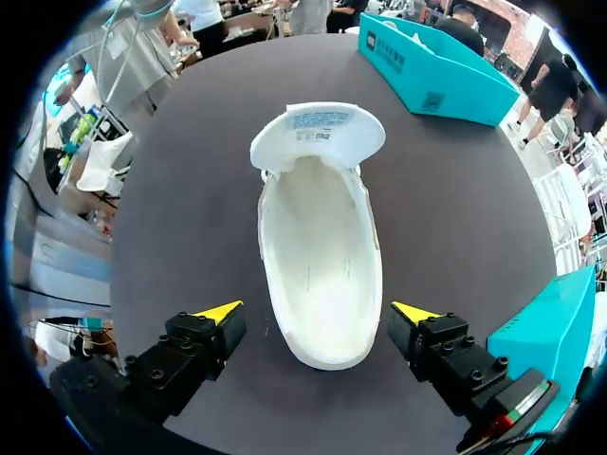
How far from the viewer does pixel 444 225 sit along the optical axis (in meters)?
0.24

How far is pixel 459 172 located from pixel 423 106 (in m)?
0.14

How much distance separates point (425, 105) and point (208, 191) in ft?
1.34

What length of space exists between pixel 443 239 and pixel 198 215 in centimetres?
34.4

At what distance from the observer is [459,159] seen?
0.888 ft

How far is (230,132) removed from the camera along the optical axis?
0.984 ft

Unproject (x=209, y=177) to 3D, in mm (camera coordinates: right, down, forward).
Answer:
(-169, -87, 271)

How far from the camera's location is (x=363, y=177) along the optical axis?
0.26 metres

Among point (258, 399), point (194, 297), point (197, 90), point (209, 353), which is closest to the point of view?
point (209, 353)

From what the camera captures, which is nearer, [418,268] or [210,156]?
[418,268]

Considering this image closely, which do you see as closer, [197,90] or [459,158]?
[459,158]

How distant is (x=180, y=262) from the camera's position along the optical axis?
0.23 m

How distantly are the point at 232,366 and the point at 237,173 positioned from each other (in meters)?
0.27

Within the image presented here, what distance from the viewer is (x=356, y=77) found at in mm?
347

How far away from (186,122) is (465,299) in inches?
23.99

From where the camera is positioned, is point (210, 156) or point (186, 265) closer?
point (186, 265)

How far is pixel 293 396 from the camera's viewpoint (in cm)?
17.9

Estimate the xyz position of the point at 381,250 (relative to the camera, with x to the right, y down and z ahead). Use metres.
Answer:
(0.077, 0.021, 0.230)

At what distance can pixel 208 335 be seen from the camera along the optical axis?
6.5cm

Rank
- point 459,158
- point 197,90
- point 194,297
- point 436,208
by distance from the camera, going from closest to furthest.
point 194,297
point 436,208
point 459,158
point 197,90

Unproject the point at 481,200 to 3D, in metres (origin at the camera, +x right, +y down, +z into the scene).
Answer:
(0.273, -0.055, 0.247)

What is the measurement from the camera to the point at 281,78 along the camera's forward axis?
0.35 m
